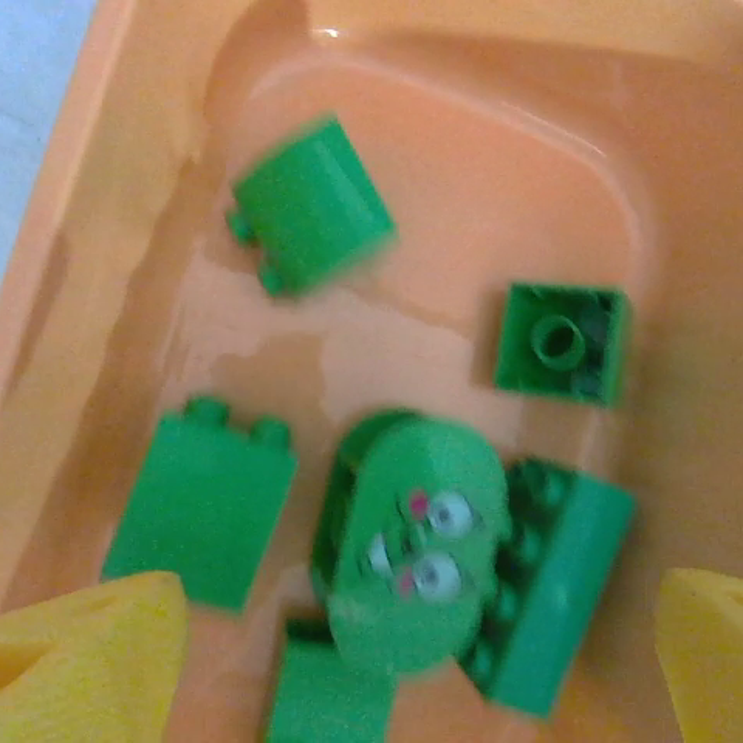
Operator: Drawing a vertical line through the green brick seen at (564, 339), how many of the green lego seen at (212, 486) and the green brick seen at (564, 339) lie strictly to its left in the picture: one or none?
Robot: one
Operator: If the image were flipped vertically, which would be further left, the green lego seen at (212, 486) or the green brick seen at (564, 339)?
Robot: the green lego
